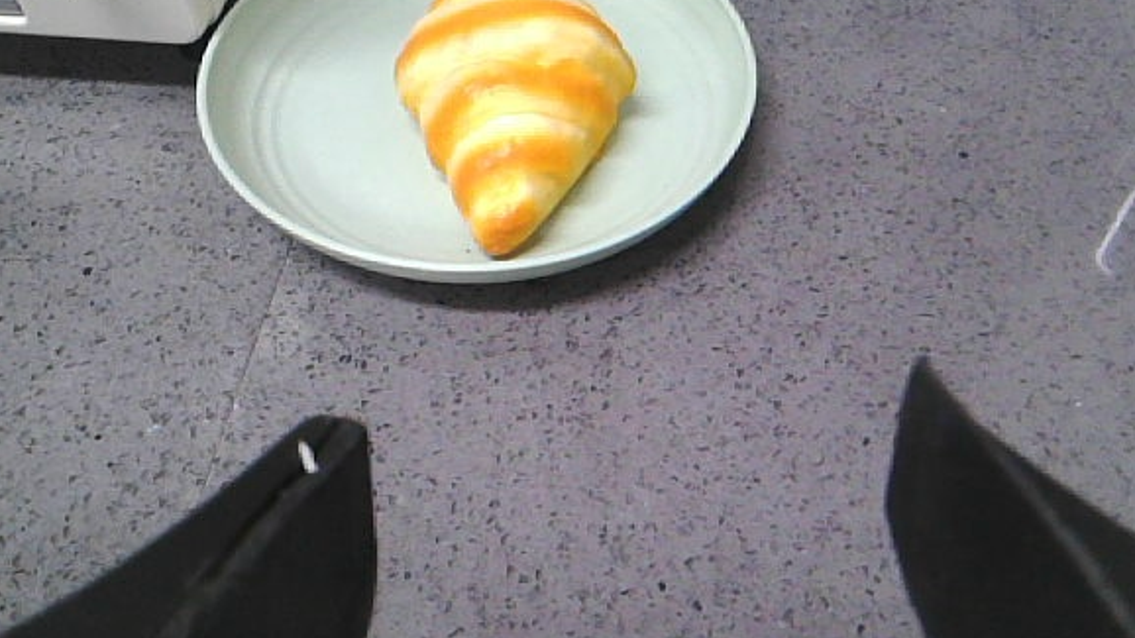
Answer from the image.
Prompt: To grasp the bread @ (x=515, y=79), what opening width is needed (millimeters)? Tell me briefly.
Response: It measures about 74 mm.

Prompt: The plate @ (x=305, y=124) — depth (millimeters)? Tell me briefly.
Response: It's roughly 355 mm from the lens.

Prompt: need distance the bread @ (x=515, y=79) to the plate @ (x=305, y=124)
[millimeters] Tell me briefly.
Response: Close to 90 mm.

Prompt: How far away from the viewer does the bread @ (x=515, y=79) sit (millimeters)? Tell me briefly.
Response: That's 316 mm.

